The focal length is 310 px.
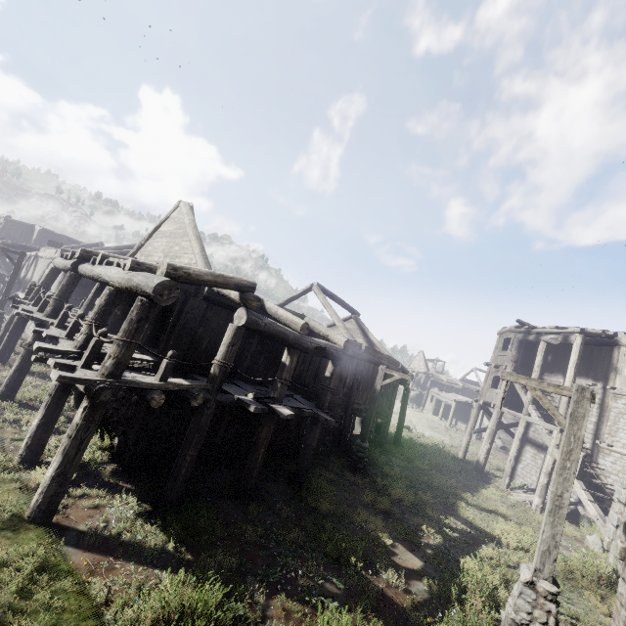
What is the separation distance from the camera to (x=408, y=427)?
28.8 m

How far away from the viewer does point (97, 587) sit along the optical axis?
4910mm

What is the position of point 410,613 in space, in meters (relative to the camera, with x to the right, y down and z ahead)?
(1.97, 6.10, 6.35)

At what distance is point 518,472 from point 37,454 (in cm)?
2478

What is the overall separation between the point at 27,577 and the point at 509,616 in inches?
311

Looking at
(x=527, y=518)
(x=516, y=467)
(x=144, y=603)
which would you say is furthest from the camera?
(x=516, y=467)

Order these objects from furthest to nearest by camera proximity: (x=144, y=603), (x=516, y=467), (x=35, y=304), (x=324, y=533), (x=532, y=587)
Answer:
(x=516, y=467)
(x=35, y=304)
(x=324, y=533)
(x=532, y=587)
(x=144, y=603)

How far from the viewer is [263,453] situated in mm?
9188

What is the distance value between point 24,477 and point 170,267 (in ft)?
18.6

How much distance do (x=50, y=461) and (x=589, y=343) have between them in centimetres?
2550

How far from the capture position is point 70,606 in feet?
14.1

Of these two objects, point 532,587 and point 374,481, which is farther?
point 374,481

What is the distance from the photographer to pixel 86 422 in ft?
19.6

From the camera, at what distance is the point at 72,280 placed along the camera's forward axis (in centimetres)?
1090

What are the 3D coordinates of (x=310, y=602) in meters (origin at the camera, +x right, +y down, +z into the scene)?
(-0.05, 5.50, 5.96)

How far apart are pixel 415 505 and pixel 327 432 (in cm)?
470

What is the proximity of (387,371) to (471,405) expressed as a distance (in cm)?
2630

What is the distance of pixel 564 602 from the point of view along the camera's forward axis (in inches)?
324

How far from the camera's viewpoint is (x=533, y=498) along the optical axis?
16.6m

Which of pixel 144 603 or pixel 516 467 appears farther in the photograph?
pixel 516 467

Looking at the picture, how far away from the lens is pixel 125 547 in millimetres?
5953

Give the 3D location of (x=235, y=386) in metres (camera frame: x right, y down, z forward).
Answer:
(-2.40, 2.28, 9.68)

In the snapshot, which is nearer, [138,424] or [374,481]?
[138,424]
